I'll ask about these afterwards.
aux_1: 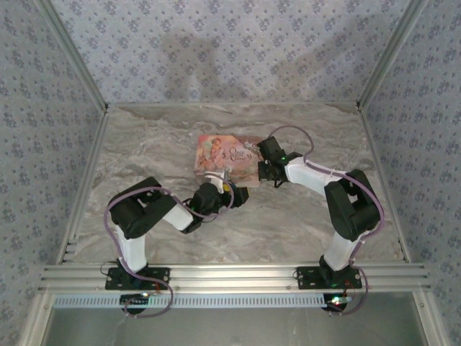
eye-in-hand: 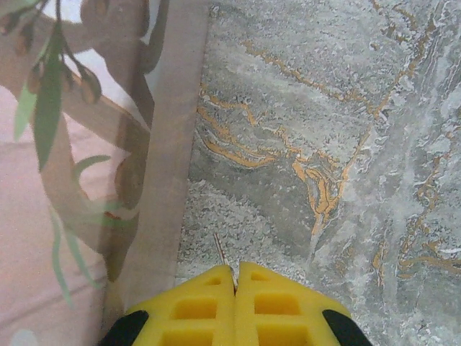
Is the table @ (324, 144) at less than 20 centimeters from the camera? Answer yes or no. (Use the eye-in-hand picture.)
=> yes
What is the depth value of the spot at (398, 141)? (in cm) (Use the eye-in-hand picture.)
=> 13.5 centimeters
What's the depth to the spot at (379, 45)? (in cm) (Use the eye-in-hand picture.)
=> 13.8 centimeters
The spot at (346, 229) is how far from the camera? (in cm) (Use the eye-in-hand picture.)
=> 13.4 centimeters
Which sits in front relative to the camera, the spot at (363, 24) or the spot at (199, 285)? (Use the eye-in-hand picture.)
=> the spot at (199, 285)
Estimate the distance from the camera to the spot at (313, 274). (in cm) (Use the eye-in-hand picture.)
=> 13.3 centimeters
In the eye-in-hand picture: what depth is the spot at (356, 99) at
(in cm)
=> 13.7 centimeters
